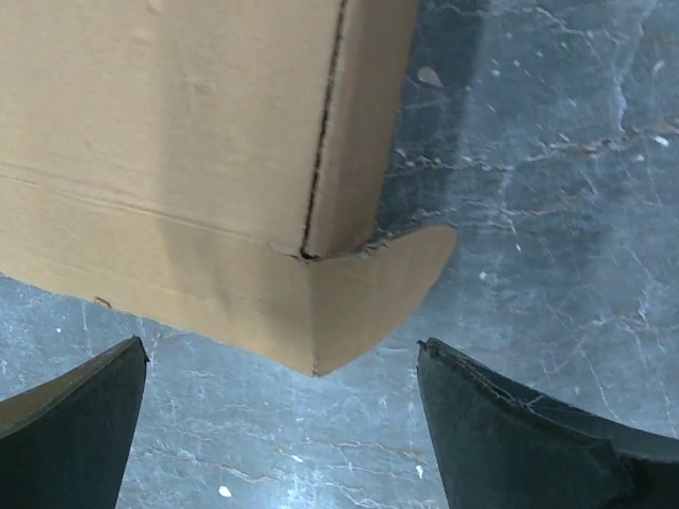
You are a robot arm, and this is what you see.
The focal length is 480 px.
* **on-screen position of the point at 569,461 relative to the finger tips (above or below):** below
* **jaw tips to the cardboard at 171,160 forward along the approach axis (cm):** 4.6
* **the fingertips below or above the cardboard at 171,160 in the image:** below
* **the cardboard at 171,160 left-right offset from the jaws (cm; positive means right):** -3.3
